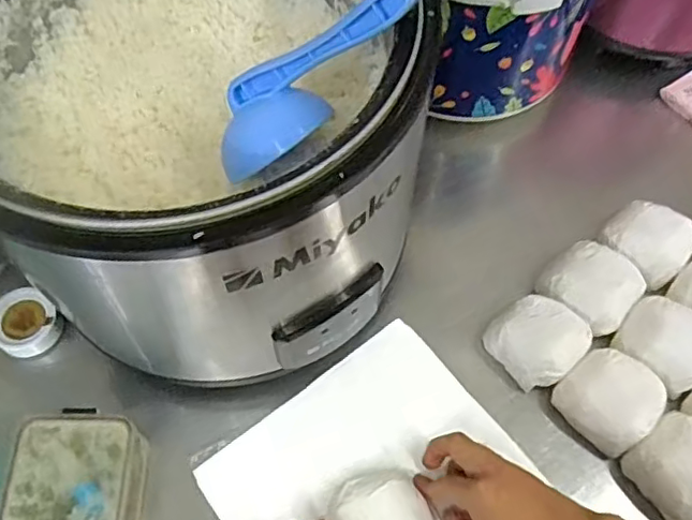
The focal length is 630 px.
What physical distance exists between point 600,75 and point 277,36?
1.539 ft

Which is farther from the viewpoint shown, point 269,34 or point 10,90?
point 269,34

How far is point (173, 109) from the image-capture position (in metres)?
0.579

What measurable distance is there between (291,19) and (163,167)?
18.6cm

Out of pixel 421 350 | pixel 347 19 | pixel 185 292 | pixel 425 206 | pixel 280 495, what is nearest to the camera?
pixel 347 19

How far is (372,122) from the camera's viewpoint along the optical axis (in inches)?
14.91

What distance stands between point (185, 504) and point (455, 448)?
250 millimetres

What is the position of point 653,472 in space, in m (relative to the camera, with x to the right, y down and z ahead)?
(0.262, 0.181, 0.540)

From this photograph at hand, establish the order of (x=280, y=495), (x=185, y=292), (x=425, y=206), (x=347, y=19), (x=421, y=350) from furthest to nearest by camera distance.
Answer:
(x=425, y=206) → (x=421, y=350) → (x=280, y=495) → (x=185, y=292) → (x=347, y=19)

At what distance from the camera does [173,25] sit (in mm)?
583

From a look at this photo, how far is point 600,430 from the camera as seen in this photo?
566 millimetres

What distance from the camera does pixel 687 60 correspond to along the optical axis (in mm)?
818

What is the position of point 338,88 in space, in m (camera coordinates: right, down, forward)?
(-0.007, -0.150, 0.552)

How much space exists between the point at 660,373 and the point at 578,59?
43.5 cm

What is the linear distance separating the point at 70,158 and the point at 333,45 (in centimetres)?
25.1

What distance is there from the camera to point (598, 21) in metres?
0.785

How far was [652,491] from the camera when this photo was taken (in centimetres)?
54.7

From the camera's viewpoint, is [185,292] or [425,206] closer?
[185,292]

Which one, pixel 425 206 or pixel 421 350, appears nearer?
pixel 421 350

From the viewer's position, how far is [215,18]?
1.933 feet

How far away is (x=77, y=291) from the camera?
480 millimetres

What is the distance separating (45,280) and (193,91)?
8.86 inches

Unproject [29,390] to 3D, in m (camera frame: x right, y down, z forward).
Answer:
(-0.370, 0.153, 0.719)
